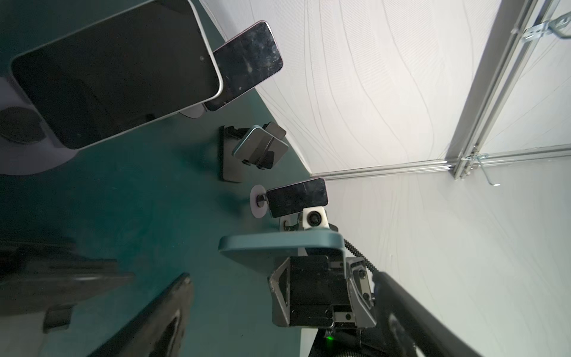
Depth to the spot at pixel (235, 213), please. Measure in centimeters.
45

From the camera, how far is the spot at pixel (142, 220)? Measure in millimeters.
278

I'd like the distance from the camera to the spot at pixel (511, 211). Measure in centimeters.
62

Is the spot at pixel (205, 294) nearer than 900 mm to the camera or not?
yep

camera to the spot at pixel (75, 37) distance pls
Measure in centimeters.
15

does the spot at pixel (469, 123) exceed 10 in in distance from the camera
yep

